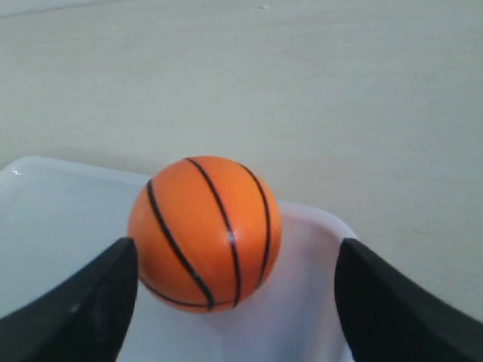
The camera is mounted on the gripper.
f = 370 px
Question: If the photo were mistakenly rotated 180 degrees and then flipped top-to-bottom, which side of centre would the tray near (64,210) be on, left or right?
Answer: Right

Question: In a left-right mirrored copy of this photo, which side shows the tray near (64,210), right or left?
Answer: Right

